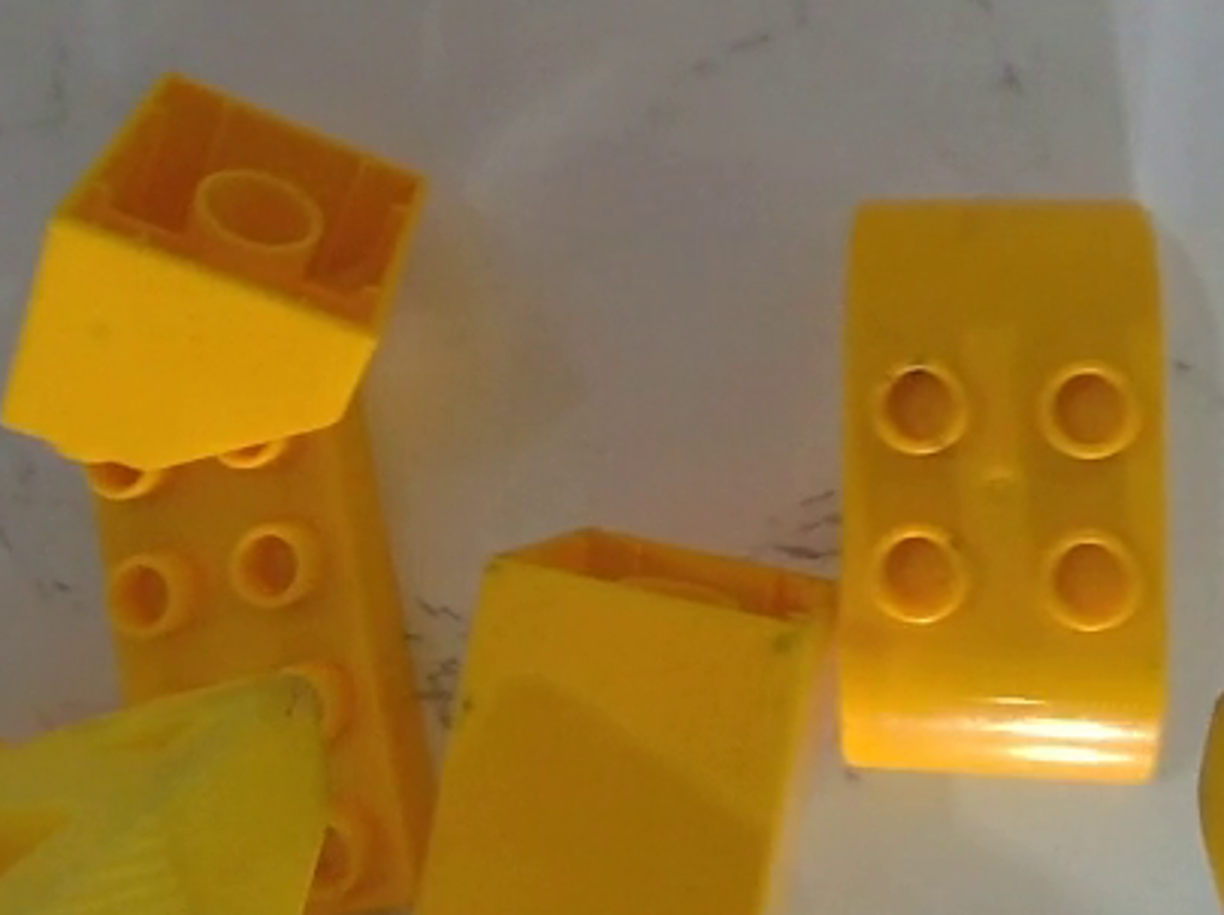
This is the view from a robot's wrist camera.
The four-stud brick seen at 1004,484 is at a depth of 11.6 cm.
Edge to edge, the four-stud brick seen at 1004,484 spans 3.1 cm.
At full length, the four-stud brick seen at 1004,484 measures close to 5.8 cm.
